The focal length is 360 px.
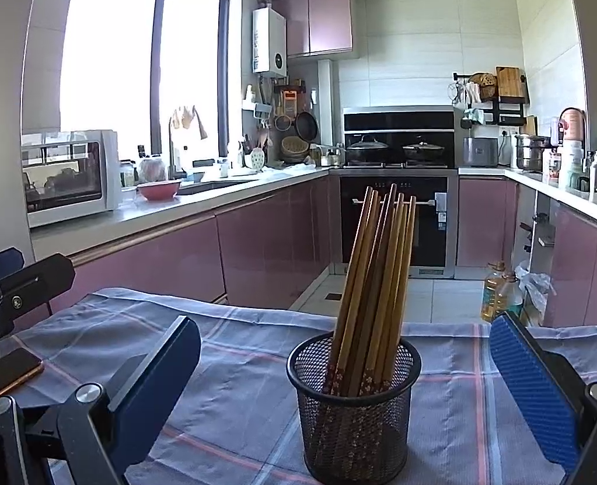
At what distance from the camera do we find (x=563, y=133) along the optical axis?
4.711 feet

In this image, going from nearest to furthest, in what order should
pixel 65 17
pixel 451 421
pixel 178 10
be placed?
pixel 451 421
pixel 65 17
pixel 178 10

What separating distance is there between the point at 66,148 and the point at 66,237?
0.952 ft

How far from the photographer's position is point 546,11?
1511mm

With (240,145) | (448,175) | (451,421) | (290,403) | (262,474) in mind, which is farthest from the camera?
(240,145)

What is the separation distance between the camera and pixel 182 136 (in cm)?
164.5

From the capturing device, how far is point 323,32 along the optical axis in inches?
100.01

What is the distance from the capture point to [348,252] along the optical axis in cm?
261.7

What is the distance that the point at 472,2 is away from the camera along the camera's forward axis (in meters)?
2.27

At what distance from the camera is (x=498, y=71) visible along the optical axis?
91.83 inches

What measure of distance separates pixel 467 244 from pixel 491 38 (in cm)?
176.3

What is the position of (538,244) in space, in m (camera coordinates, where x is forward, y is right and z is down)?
(1.491, 1.182, 0.025)

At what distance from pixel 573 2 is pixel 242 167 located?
2355 mm

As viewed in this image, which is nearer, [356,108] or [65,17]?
[65,17]

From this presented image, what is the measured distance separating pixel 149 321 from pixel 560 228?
1.38 meters

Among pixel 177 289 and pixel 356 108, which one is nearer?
pixel 177 289

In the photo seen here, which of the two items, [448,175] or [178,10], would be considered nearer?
[178,10]

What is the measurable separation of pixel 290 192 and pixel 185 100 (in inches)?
35.87

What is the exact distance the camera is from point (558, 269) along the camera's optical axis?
3.735 ft

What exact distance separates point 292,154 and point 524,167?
1.81 m

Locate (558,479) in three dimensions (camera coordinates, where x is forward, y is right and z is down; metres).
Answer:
(0.174, 0.188, 0.188)

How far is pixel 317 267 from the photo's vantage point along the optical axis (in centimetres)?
246.1

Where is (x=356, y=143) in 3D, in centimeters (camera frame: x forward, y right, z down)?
(266.3, 43.7, -75.7)
